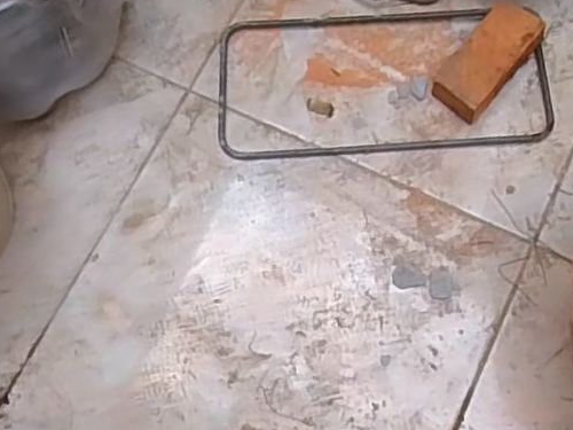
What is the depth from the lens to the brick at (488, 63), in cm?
72.0
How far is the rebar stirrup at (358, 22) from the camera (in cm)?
74.4
